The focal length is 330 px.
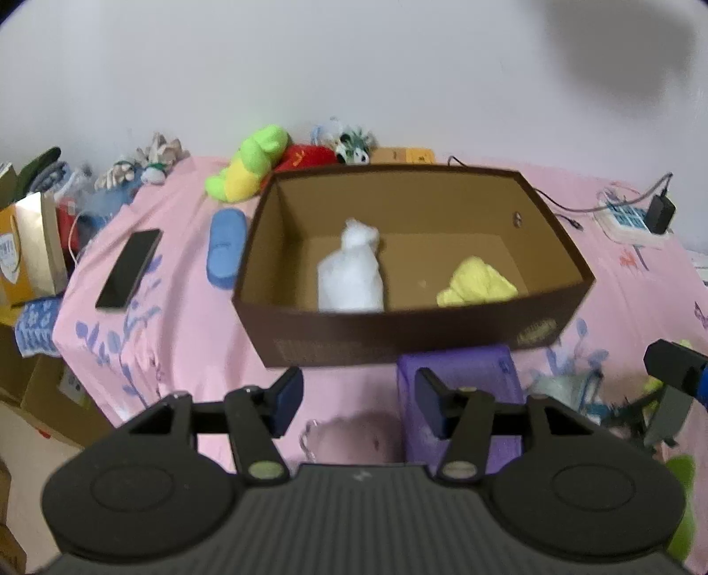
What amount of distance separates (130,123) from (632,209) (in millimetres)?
1105

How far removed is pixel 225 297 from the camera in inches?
15.62

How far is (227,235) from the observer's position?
1.389ft

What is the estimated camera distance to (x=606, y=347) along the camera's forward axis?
322 millimetres

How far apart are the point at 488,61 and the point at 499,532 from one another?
2.122 ft

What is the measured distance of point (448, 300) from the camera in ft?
1.192

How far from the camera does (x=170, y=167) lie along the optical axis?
0.609 m

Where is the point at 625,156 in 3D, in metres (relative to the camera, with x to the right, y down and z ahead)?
(0.600, -0.314, 0.528)

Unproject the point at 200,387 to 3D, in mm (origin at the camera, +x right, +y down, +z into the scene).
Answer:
(-184, 106, 326)

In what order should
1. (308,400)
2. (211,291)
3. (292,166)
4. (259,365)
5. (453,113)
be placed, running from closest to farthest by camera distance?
(308,400), (259,365), (211,291), (292,166), (453,113)

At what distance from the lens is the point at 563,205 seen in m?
0.513

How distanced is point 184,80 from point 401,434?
72.4 centimetres

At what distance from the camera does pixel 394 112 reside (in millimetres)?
557

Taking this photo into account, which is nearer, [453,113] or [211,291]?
[211,291]

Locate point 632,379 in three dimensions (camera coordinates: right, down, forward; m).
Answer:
(0.321, 0.103, 0.288)

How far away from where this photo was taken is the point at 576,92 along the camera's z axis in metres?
0.455

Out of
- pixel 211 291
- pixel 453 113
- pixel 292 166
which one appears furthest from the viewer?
pixel 453 113

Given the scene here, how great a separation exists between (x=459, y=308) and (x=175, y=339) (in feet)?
1.076

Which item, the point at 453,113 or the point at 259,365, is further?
the point at 453,113

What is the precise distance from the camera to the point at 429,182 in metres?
0.389

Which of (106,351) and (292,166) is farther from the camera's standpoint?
(292,166)

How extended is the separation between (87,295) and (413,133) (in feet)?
2.173

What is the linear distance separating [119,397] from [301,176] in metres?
0.425
